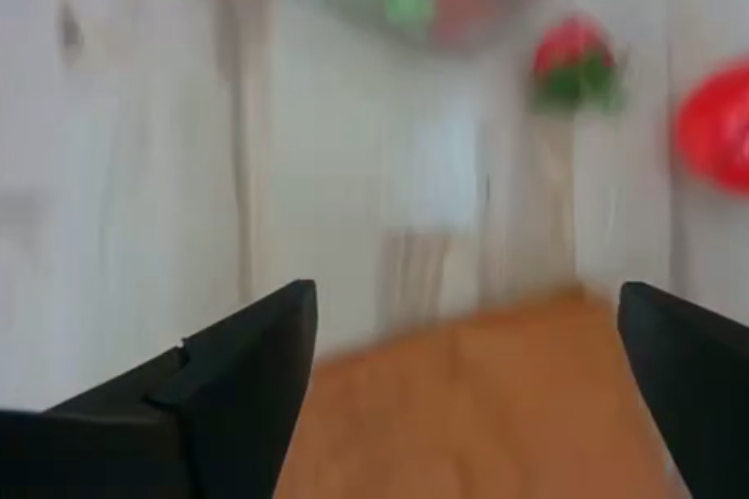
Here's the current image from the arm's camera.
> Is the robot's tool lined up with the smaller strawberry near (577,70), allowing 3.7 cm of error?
No.
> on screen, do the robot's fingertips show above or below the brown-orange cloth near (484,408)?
Above.
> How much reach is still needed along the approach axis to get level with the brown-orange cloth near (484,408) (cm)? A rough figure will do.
8
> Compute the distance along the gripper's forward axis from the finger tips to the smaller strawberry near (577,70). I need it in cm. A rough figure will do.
12
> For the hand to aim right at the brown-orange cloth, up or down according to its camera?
down
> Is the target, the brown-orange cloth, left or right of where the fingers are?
right
